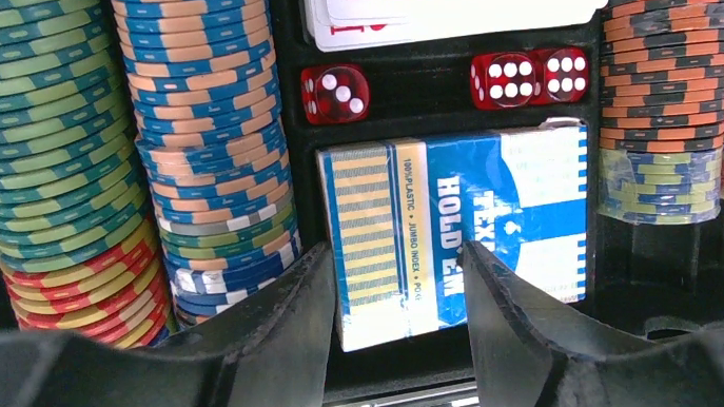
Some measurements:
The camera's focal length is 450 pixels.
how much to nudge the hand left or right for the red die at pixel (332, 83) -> Should be 2.0 centimeters left.
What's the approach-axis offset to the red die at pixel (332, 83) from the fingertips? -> 3.1 centimeters in the pointing direction.
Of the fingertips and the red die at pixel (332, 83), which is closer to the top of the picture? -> The red die at pixel (332, 83) is nearer the top of the picture than the fingertips.
